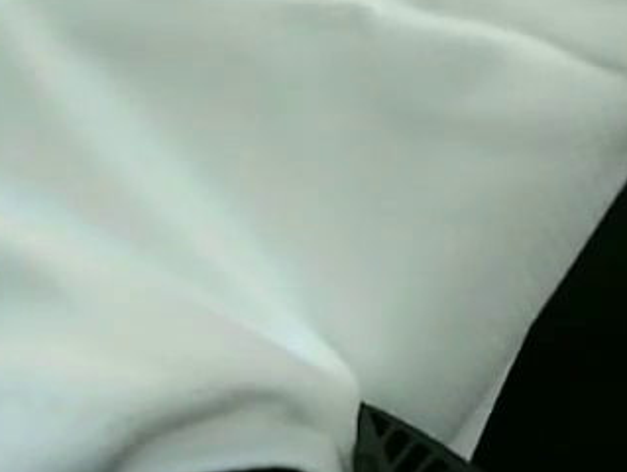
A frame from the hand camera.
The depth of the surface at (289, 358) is 5 inches.
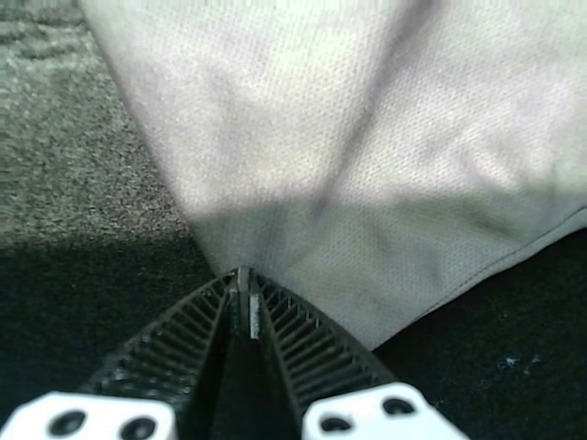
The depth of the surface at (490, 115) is 5 inches.
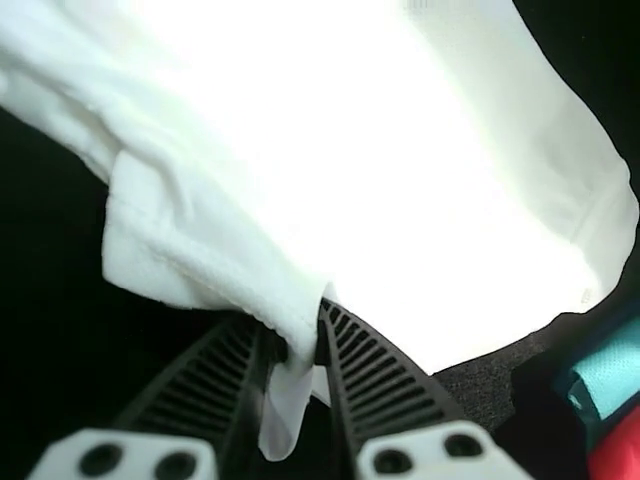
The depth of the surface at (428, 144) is 7 inches.
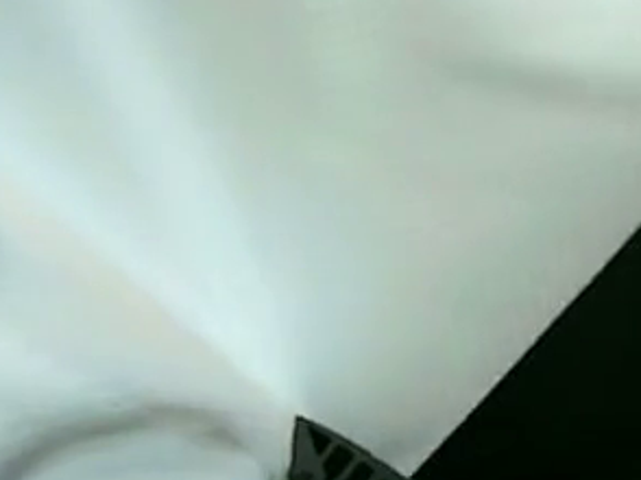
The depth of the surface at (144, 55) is 5 inches.
